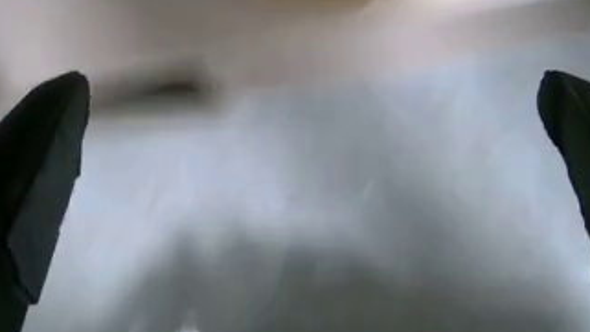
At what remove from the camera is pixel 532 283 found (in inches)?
25.76

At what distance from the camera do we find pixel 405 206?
26.68 inches

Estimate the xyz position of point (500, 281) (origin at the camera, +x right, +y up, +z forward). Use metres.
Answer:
(0.218, -0.121, 0.664)

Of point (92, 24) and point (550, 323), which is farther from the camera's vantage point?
point (550, 323)

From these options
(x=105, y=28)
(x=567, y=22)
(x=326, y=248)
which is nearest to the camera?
(x=105, y=28)

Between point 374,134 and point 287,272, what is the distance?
193mm

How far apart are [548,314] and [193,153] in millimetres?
430

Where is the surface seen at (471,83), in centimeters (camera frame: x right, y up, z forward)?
(18.7, 8.8, 64.1)

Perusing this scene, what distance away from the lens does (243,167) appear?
721 millimetres

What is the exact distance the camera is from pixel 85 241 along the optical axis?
2.599ft

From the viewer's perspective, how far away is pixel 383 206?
0.684m

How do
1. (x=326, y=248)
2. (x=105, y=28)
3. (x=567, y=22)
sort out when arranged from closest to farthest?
(x=105, y=28)
(x=567, y=22)
(x=326, y=248)

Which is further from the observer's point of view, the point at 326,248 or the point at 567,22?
the point at 326,248

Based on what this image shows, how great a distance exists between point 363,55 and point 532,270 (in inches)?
11.59

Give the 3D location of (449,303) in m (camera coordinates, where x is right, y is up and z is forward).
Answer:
(0.168, -0.148, 0.683)

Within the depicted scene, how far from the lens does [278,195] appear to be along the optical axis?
0.714 meters

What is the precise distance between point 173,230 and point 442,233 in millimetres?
320

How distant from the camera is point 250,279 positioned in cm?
74.1

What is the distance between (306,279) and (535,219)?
0.261 metres

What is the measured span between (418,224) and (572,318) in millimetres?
179

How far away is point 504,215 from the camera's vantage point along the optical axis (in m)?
0.650

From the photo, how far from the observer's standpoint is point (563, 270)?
0.644 metres

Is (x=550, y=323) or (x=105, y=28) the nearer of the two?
(x=105, y=28)
